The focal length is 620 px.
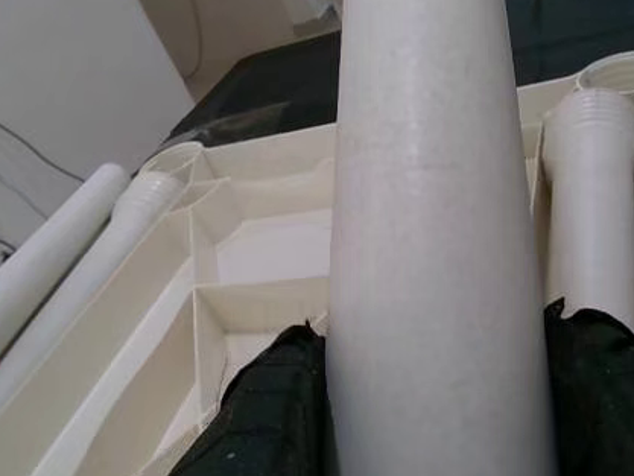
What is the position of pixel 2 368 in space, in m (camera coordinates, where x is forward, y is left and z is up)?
(0.331, 0.161, -0.068)

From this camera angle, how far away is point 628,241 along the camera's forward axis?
0.23 m

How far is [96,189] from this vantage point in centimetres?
44.9

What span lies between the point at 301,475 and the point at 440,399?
0.063ft

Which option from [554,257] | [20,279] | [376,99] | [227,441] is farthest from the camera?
[20,279]

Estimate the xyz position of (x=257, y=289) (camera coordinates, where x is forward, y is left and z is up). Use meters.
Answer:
(0.311, 0.029, -0.026)

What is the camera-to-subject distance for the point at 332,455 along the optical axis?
8.3 centimetres

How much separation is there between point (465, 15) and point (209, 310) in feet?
0.81

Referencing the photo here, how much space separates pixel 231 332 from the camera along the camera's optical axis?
0.31 meters

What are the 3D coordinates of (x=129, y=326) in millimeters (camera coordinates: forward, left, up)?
(366, 107, -51)

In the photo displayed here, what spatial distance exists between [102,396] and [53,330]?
5.0 cm

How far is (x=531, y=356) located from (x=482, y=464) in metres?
0.02

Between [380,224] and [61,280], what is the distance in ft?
1.13

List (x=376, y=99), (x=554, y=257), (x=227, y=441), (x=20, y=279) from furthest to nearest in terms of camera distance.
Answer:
(x=20, y=279)
(x=554, y=257)
(x=376, y=99)
(x=227, y=441)

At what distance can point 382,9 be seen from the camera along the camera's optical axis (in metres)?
0.11

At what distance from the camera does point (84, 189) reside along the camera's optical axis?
1.468ft

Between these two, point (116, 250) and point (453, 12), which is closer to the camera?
point (453, 12)

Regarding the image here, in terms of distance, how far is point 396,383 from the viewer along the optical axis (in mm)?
78

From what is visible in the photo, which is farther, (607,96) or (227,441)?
(607,96)

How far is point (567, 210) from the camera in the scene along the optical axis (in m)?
0.25

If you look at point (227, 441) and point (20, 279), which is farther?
point (20, 279)

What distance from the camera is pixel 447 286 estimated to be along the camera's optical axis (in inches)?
3.19
